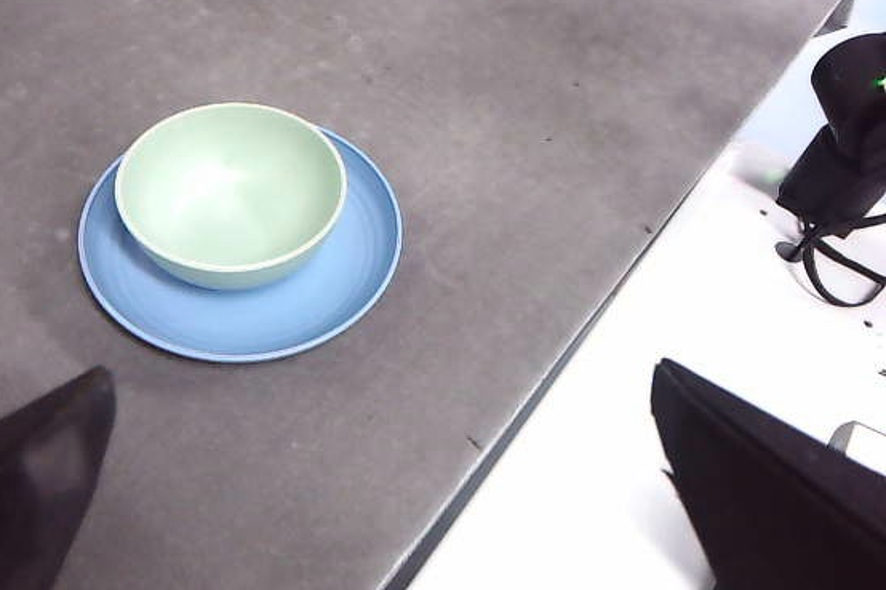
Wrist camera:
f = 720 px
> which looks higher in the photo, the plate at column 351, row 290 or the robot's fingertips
In the photo, the plate at column 351, row 290 appears higher than the robot's fingertips.
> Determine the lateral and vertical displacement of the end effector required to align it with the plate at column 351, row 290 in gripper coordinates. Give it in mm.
It's 24 mm left and 142 mm down in the gripper's frame.
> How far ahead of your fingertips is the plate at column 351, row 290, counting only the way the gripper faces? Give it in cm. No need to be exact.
That'd be 31 cm.
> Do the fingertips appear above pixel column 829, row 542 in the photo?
Yes.
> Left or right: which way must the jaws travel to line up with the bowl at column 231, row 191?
My answer: left.
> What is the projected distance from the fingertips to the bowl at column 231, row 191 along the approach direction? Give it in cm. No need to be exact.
Around 37 cm to go.
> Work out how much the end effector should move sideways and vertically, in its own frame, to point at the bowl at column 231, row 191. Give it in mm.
The sideways and vertical offset from the gripper's axis to the bowl at column 231, row 191 is 109 mm left and 94 mm down.
